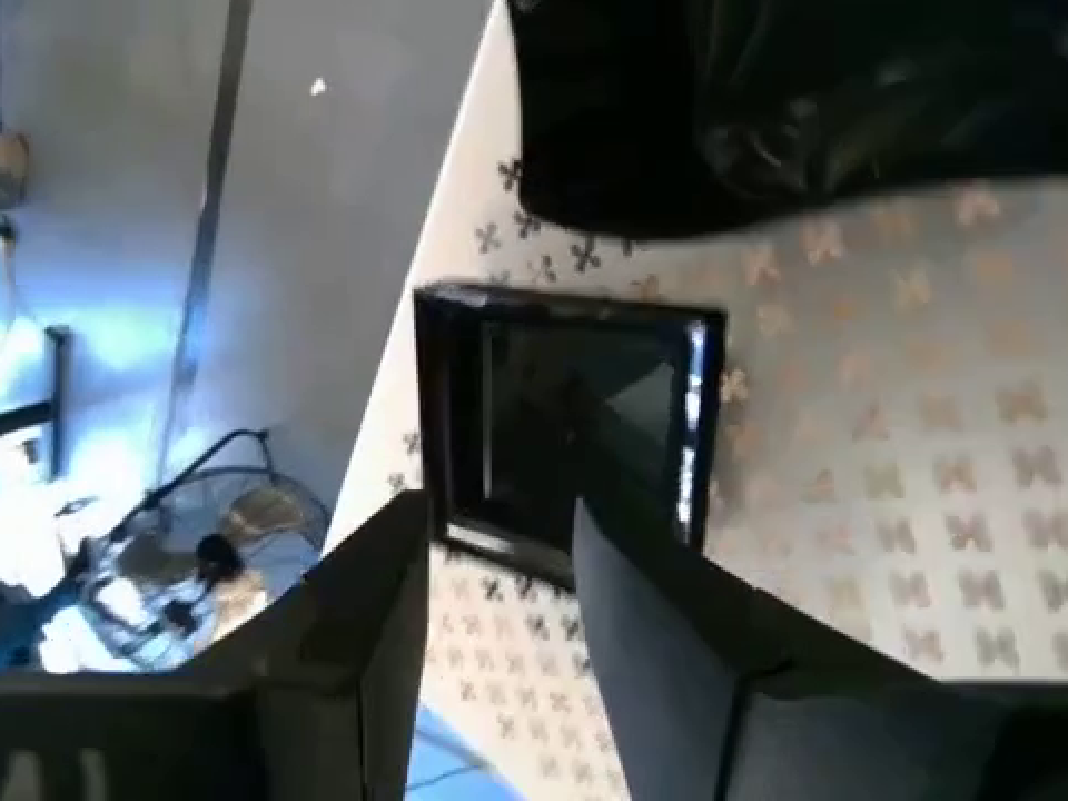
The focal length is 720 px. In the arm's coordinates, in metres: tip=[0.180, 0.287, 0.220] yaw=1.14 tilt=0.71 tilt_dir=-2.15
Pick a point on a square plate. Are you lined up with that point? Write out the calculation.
Square plate: at (575, 430)
Going straight down, the gripper lands at: (652, 456)
Offset right in the image ≈ -0.017 m
Offset up in the image ≈ 0.003 m
Image right, in the arm's axes = (cos(yaw), sin(yaw)) = (cos(1.14), sin(1.14)) = (0.418, 0.909)
Image up, in the arm's axes = (-sin(yaw), cos(yaw)) = (-0.909, 0.418)
Move = offset right × image right + offset up × image up = -0.017 × (0.418, 0.909) + 0.003 × (-0.909, 0.418) = (-0.010, -0.014) m
New position = tip + move = (0.180, 0.287) + (-0.010, -0.014) = (0.170, 0.273) m
Length of the move = √((-0.010)² + (-0.014)²) = 0.017 m
Lined up (within 0.02 m)? 0.017 < 0.02, so yes
